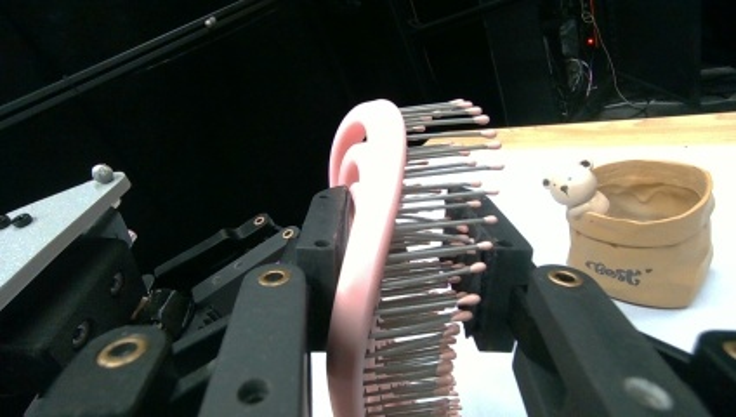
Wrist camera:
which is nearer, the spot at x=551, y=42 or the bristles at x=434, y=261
The bristles at x=434, y=261 is nearer.
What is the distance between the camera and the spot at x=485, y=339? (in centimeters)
Depth: 8.5 cm.
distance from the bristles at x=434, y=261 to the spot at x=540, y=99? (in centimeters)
166.9 cm or so.
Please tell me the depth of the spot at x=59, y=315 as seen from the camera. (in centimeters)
About 10.3 cm from the camera.
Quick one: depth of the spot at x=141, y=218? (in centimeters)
I'd estimate 105.3 cm.
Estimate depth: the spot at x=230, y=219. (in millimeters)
The camera is 1235 mm from the spot at x=230, y=219.
